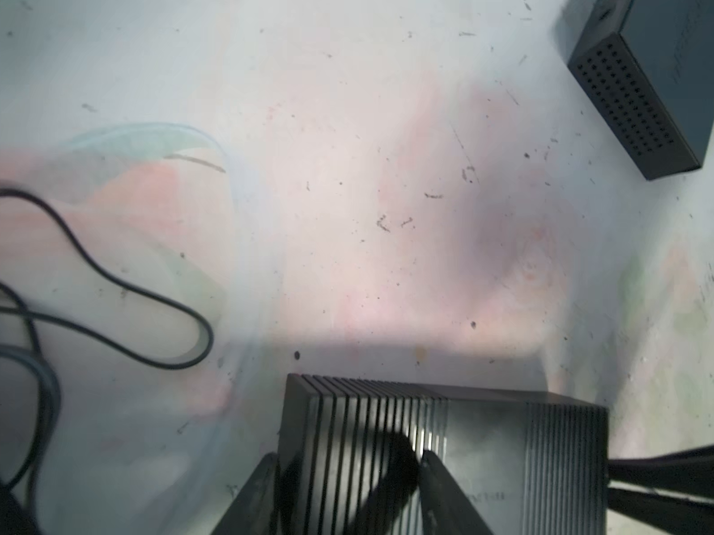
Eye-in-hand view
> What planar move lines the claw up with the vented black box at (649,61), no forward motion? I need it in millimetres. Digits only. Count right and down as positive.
[175, -120]
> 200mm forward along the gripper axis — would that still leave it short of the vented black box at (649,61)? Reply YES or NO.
NO.
